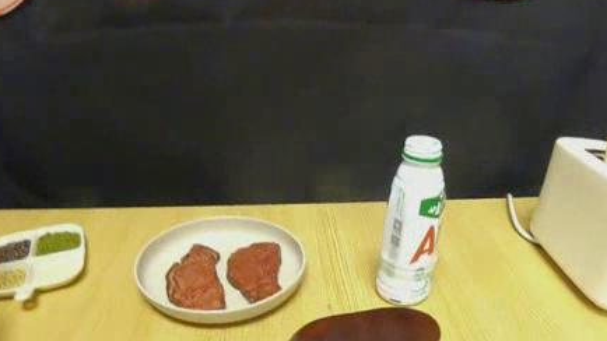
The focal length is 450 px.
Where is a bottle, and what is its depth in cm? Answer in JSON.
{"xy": [414, 201], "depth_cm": 41.8}
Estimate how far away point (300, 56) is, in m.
0.64
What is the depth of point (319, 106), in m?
0.69
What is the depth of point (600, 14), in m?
0.59
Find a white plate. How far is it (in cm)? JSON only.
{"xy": [228, 234], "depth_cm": 59.8}
